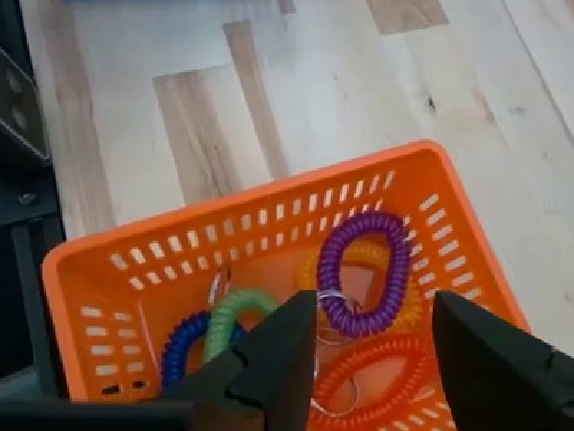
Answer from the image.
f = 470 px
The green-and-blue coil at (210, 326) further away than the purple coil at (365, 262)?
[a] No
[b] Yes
a
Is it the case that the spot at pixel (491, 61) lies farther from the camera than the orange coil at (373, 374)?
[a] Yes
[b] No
a
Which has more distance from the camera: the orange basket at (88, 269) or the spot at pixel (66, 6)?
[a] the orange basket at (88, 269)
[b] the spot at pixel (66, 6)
b
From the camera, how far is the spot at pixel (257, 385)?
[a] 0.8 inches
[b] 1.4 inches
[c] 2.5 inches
c
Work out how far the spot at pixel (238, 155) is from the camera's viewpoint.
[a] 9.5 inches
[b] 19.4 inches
a
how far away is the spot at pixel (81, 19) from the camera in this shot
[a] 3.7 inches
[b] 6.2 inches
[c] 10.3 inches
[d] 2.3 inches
c
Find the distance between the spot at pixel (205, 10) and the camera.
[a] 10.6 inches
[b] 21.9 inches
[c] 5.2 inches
a
